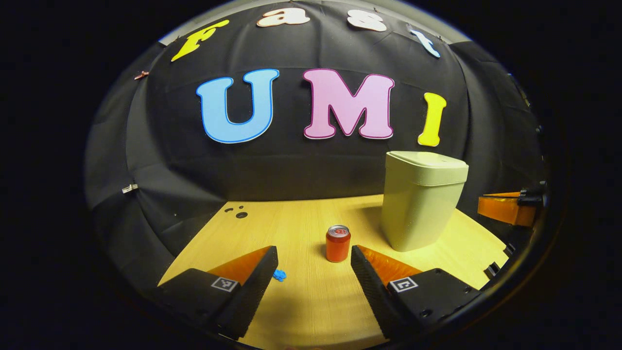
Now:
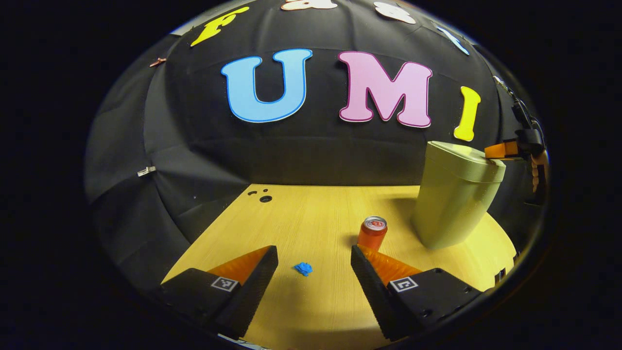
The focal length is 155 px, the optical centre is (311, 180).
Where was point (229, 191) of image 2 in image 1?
[207, 209]
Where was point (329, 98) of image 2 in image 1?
[295, 117]
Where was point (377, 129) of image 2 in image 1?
[340, 144]
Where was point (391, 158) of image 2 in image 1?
[357, 170]
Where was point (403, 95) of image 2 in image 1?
[364, 109]
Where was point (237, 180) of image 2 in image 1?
[214, 198]
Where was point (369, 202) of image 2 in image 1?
[338, 213]
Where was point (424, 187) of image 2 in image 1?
[387, 195]
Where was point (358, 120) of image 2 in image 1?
[321, 137]
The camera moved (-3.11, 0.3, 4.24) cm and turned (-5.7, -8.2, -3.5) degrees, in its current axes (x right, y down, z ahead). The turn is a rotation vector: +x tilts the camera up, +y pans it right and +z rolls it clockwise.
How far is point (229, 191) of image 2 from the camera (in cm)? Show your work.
Match in image 1: (207, 209)
Lens distortion: too large to triangulate
Depth by eye ≈ 71.1 cm
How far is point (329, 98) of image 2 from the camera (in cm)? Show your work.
Match in image 1: (295, 117)
Lens distortion: too large to triangulate
Depth by eye ≈ 45.5 cm
